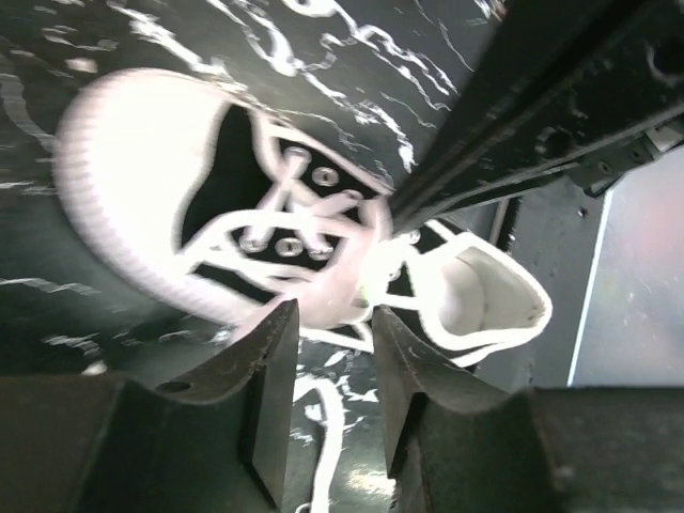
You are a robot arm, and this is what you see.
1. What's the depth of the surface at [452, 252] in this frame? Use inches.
7.5 inches.
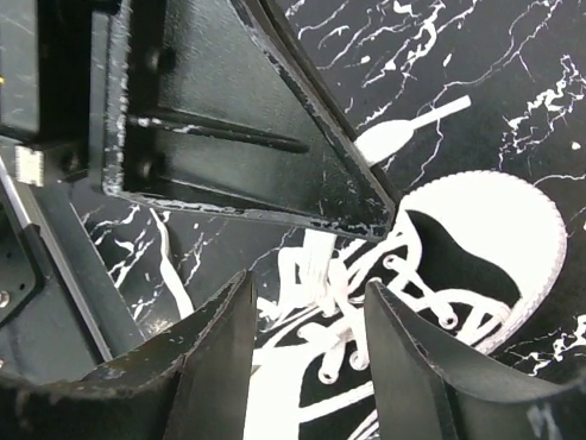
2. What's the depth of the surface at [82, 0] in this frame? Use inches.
4.6 inches.
